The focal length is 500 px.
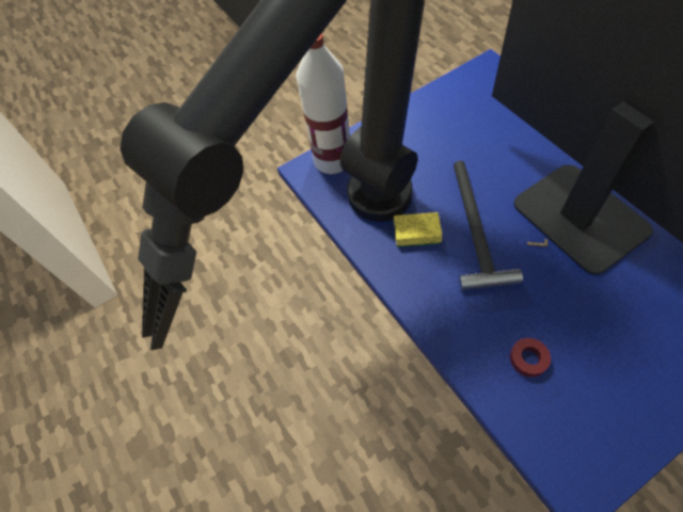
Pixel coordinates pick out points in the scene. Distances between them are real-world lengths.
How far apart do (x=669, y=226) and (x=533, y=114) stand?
0.30 m

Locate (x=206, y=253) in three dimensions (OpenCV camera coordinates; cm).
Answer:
(-56.2, -1.1, 207.2)

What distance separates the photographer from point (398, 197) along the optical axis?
100.1cm

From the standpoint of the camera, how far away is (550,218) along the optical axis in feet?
3.20

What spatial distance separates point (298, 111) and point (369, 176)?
5.421 feet

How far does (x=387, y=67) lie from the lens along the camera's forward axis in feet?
2.48

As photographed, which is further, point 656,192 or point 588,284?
point 588,284

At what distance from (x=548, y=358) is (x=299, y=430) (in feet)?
3.49

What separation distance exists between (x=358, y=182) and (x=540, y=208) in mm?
368

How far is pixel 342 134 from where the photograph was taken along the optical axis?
3.301 feet

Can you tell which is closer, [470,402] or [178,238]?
[178,238]

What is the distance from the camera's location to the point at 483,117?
44.76 inches

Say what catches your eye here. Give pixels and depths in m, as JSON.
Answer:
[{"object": "monitor", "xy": [600, 118], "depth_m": 0.808}, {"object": "bottle", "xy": [323, 106], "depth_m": 0.926}, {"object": "sponge", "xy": [417, 229], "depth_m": 0.962}]

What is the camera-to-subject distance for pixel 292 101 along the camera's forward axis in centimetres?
248.7

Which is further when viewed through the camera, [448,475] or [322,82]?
[448,475]

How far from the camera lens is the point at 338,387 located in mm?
1738

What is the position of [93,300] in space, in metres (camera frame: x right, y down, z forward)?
(-0.970, 0.173, 1.944)

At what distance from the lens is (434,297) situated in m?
0.92
